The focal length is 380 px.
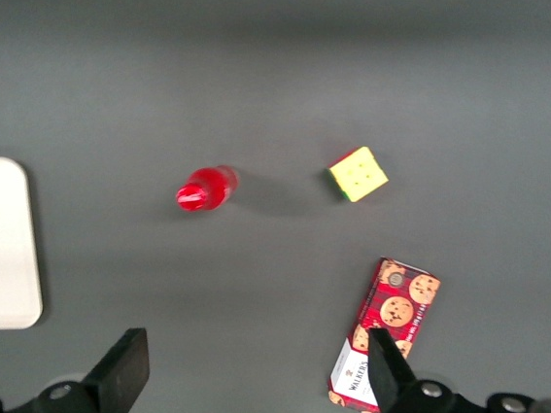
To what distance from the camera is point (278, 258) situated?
0.583 meters

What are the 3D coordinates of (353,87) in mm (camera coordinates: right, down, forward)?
(113, -173, 544)

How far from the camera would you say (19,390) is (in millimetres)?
618

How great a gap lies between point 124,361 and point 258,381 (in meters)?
0.545

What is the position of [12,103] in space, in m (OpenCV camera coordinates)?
(-0.390, -0.153, 0.551)

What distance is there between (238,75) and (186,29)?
9.8cm

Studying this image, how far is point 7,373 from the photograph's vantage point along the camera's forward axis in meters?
0.614

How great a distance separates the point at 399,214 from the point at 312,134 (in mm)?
181

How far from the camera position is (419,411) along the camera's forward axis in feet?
0.284

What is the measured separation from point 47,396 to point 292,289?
19.95 inches

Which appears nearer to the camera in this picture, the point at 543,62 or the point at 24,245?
the point at 543,62

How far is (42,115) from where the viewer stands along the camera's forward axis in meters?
0.553

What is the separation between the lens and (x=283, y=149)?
558 millimetres

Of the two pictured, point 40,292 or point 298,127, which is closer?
point 298,127

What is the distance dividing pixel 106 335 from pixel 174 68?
433mm

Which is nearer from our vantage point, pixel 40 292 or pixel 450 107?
pixel 450 107

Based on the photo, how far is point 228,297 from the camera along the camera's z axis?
1.942 ft

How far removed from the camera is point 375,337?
5.10 inches

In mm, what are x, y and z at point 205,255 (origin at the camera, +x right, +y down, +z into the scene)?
(-108, 75, 582)

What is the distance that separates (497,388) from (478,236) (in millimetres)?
263

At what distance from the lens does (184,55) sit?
21.21 inches
